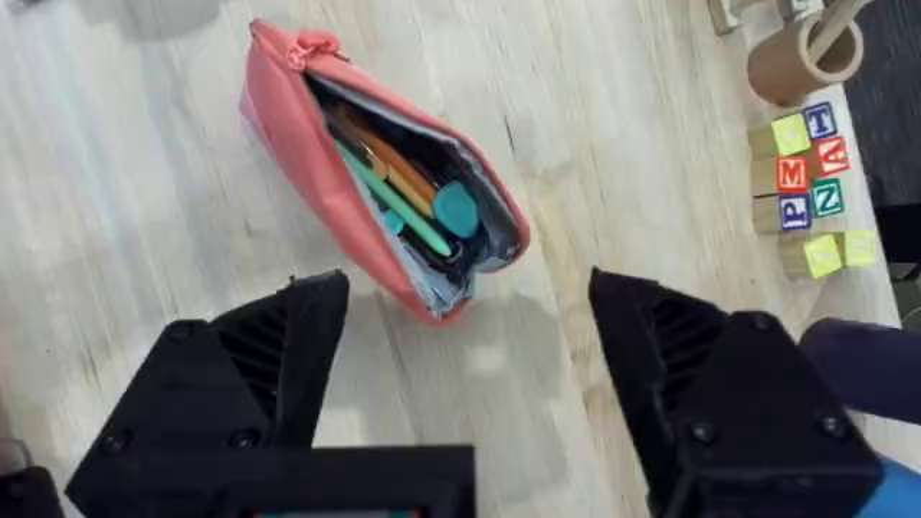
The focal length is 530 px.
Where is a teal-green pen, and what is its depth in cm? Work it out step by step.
Position in the image: (382, 189)
Edges: (337, 147), (449, 254)
Size in pixels = √((449 − 337)² + (254 − 147)²) = 155 px
True size ≈ 10.7 cm
Distance from the camera = focal length × true size ÷ size in pixels = 530 × 10.7 ÷ 155 = 36.6 cm
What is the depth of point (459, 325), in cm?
41.2
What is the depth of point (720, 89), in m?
0.45
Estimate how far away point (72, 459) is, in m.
0.36
